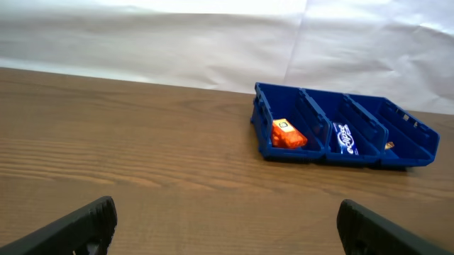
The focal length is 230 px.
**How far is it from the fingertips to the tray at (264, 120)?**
Around 31.5cm.

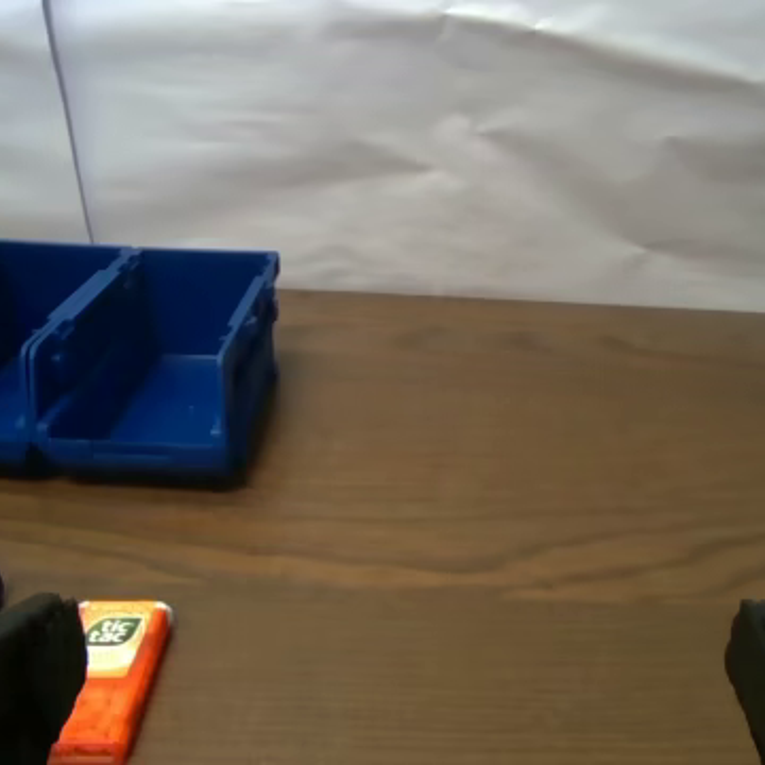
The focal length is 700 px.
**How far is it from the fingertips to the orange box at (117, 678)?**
Around 21.0cm.

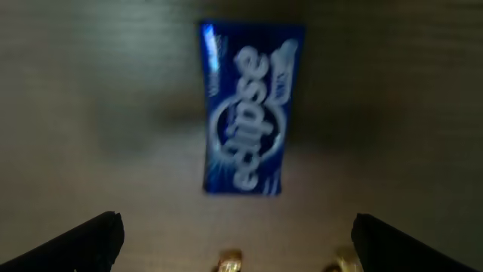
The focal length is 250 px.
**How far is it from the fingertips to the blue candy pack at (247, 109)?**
Around 4.2cm.

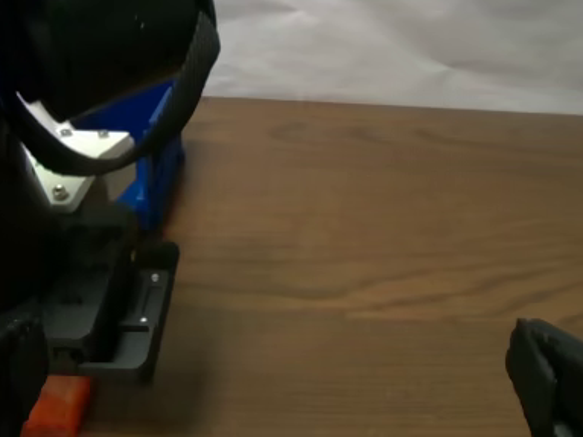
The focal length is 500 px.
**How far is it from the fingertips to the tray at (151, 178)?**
Around 27.6cm.

